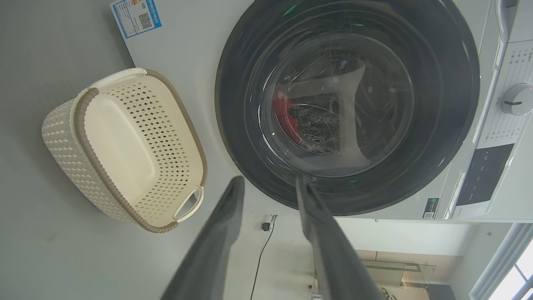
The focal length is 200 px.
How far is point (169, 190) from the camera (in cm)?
45.0
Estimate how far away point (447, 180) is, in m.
0.389
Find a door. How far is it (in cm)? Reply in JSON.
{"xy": [441, 124], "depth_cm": 32.7}
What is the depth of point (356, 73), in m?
0.363
